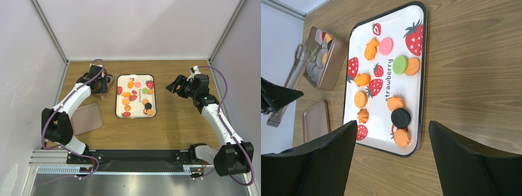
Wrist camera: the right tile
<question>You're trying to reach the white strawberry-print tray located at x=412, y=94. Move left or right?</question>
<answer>Right</answer>
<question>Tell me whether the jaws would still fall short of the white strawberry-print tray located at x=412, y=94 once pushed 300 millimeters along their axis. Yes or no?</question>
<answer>No</answer>
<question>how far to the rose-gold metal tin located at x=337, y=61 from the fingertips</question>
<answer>17.1 inches</answer>
